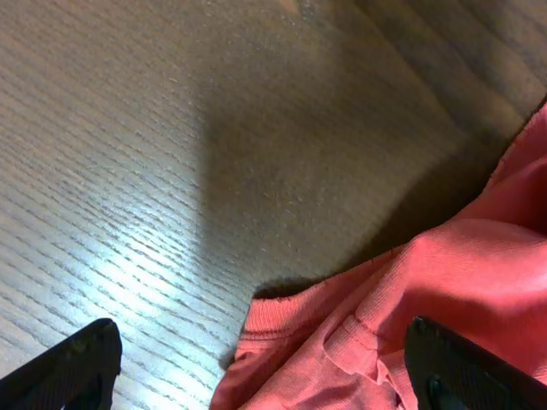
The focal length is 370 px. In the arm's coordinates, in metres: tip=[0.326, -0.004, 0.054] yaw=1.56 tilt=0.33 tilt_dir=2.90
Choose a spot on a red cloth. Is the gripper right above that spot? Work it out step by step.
Red cloth: pixel (509, 273)
Where the gripper would land: (249, 263)
Offset right in the image ≈ 0.094 m
Offset up in the image ≈ 0.003 m
Image right, in the arm's axes = (cos(yaw), sin(yaw)) = (cos(1.56), sin(1.56)) = (0.011, 1.000)
Image up, in the arm's axes = (-sin(yaw), cos(yaw)) = (-1.000, 0.011)
Move = offset right * image right + offset up * image up = 0.094 * (0.011, 1.000) + 0.003 * (-1.000, 0.011) = (-0.002, 0.094) m
Goal = tip + move = (0.326, -0.004) + (-0.002, 0.094) = (0.324, 0.090) m
Length of the move = sqrt((-0.002)^2 + 0.094^2) = 0.094 m
Lined up (within 0.02 m)? 0.094 >= 0.02, so no
